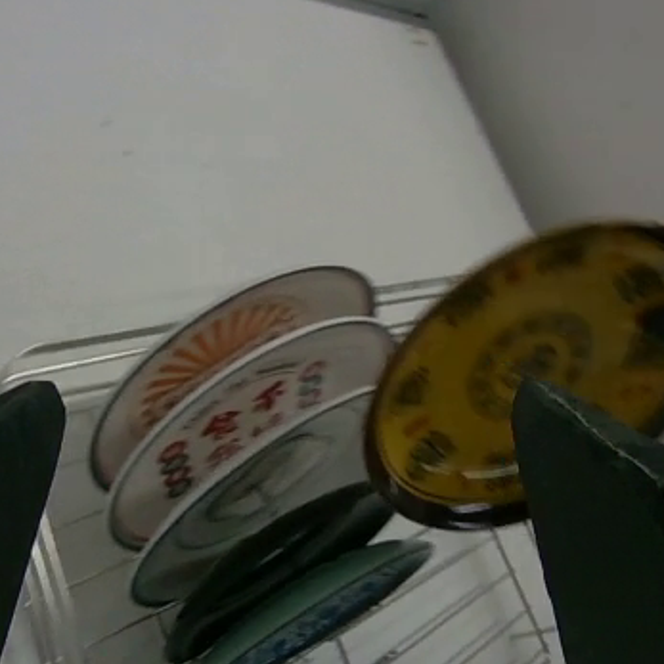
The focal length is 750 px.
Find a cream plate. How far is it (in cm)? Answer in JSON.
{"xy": [320, 362], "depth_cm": 39.5}
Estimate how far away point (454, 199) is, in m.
0.814
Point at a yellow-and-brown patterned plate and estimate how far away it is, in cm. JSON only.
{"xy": [550, 312], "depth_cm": 27.5}
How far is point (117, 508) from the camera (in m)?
0.345
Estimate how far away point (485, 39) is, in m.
0.951
